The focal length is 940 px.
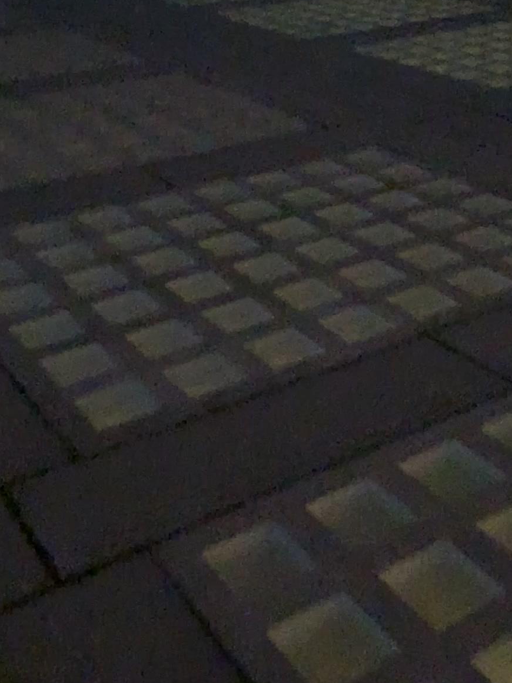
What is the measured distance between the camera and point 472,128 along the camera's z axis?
191 inches

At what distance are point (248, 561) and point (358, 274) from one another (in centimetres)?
152

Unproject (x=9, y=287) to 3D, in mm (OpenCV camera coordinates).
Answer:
(-853, -189, 3297)

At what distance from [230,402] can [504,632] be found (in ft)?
3.40

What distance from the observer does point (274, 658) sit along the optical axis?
70.3 inches

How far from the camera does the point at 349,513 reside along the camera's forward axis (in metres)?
2.16

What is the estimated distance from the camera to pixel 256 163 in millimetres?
4426

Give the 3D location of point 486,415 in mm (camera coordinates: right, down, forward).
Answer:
(609, 195, 2475)

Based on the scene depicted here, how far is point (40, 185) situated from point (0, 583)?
2.59 meters

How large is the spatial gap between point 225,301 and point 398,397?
82 cm

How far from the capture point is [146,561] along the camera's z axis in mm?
2028

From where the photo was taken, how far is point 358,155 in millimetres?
4497

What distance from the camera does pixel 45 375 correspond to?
2751 mm

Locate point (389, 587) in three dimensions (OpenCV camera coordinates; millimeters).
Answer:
(271, 498, 1930)

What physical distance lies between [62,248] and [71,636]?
202 centimetres

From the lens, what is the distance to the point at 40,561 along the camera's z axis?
6.69ft

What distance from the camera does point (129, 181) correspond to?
427 centimetres
